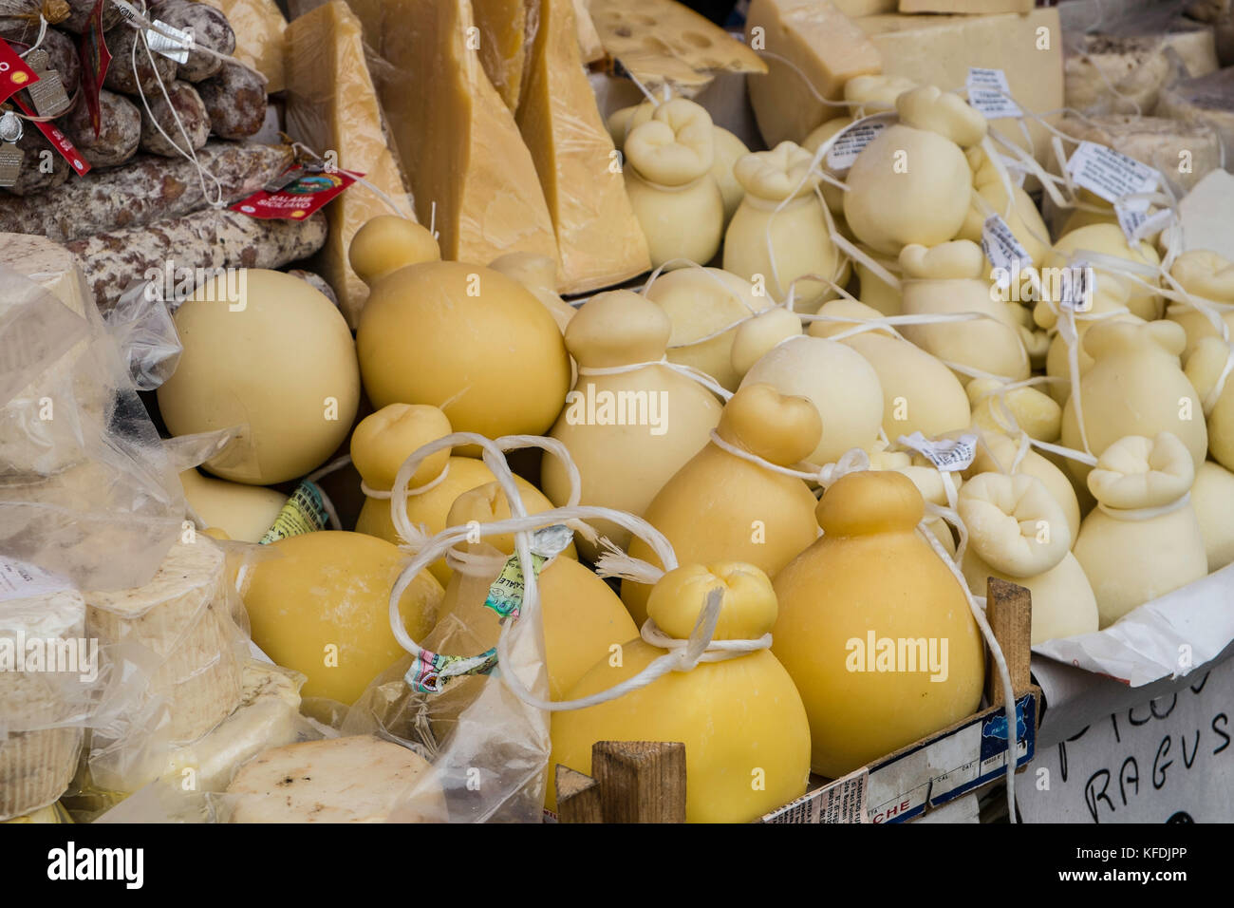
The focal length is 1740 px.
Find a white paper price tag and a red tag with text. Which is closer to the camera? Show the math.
White paper price tag: at (1112, 175), depth ≈ 150.9 cm
Red tag with text: at (296, 196), depth ≈ 122.5 cm
Comparison: 122.5 < 150.9
Closer to the camera: red tag with text
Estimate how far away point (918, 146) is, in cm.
138.4
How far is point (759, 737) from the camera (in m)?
0.911
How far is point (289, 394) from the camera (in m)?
1.100
